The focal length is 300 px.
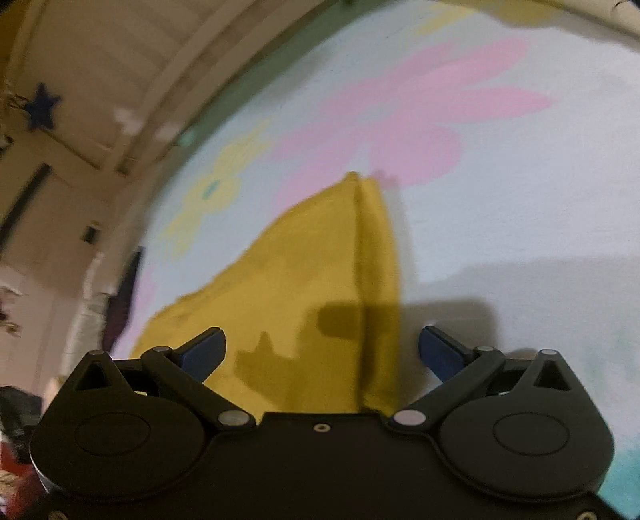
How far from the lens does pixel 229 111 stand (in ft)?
2.242

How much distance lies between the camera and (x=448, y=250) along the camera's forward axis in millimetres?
134

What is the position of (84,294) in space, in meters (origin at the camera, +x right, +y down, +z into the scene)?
(-0.803, 0.099, 0.755)

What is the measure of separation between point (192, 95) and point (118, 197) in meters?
0.532

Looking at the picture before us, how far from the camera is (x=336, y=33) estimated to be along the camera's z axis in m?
0.462

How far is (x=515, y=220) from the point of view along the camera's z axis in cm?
11.5

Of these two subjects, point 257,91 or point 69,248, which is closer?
point 257,91

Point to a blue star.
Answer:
(41,109)

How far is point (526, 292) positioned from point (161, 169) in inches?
45.00

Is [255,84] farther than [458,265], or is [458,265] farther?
[255,84]

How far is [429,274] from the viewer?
13.6 cm

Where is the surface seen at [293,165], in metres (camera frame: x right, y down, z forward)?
(-0.031, -0.098, 0.285)

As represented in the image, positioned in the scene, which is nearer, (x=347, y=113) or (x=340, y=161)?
(x=340, y=161)

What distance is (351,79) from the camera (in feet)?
0.994

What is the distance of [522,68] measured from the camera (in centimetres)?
14.2

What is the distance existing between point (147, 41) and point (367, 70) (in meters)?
0.912

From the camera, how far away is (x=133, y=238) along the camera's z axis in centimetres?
79.7

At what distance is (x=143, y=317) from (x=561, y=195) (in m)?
0.537
